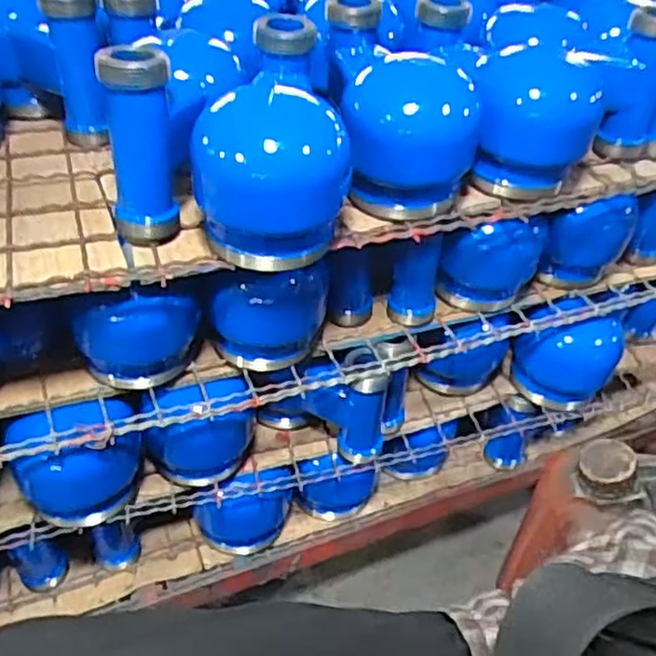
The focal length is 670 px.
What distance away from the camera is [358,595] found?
29.90 inches

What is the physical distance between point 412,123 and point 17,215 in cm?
27.1

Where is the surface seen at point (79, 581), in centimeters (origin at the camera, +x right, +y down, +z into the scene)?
(-22.9, 23.4, 61.8)

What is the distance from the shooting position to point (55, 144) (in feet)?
1.772

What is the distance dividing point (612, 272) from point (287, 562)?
42.2cm

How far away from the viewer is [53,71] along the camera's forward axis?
20.00 inches

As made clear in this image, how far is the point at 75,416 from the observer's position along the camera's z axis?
0.493 meters

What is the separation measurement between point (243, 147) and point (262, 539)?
393 mm

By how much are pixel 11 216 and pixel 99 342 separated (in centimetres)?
10.2

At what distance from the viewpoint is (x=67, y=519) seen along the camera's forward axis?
0.520 m

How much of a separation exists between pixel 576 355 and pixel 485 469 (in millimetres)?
183

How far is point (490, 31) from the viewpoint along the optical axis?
1.866ft

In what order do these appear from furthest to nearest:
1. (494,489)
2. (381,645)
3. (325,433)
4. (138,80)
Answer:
(494,489) > (325,433) > (138,80) > (381,645)

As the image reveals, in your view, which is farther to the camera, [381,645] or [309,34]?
[309,34]

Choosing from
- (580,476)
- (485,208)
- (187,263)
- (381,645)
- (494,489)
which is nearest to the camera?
(381,645)

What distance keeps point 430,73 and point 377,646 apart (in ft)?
1.162

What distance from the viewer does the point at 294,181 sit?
1.253ft

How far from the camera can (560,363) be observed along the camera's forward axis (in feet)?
2.061

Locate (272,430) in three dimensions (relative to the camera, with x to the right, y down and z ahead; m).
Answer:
(-0.052, 0.096, 0.629)

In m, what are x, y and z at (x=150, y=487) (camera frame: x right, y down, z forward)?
(-0.153, 0.138, 0.580)

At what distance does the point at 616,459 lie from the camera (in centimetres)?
54.8

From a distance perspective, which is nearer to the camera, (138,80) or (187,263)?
(138,80)

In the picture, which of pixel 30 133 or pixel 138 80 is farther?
pixel 30 133
